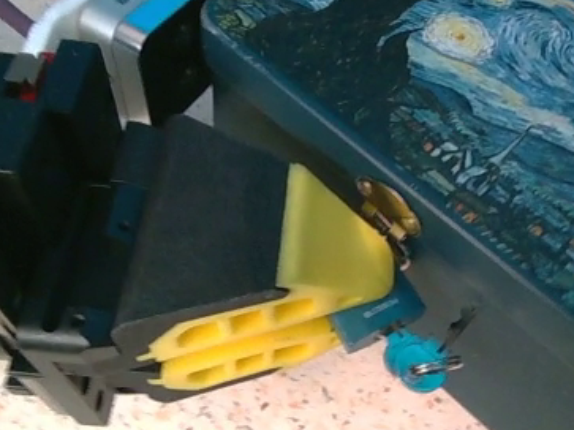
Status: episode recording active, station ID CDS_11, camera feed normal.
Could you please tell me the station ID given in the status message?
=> CDS_11
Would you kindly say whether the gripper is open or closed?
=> The gripper looks closed, with its yellow fingers close together.
I want to know how far the key at [415, 359] is from the camera.
=> Approx. 0.159 meters.
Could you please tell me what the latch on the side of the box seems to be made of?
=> Brass-coloured metal
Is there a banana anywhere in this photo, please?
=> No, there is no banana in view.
